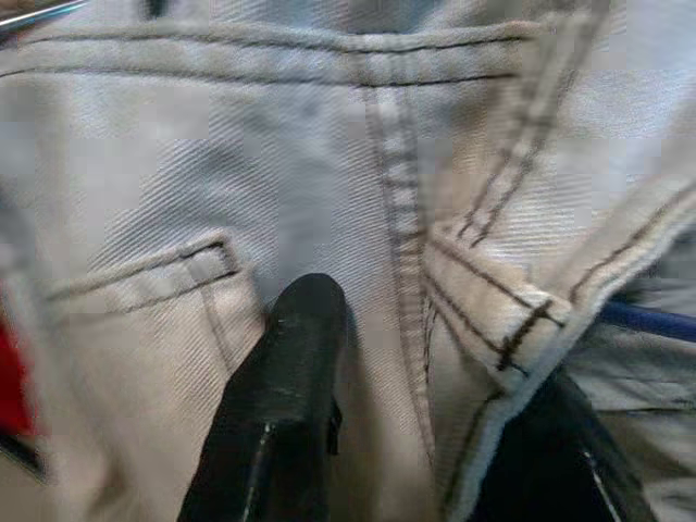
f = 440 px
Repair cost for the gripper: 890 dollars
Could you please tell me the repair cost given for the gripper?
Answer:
The repair cost given for the gripper is 890 dollars.
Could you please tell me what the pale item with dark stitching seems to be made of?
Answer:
It seems to be made of a woven, denim-like fabric.
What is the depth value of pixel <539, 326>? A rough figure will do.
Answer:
~6cm
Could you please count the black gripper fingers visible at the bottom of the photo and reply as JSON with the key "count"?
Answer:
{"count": 2}
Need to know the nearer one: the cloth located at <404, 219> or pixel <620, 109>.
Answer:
pixel <620, 109>
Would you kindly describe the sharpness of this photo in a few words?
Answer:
Soft and somewhat blurry
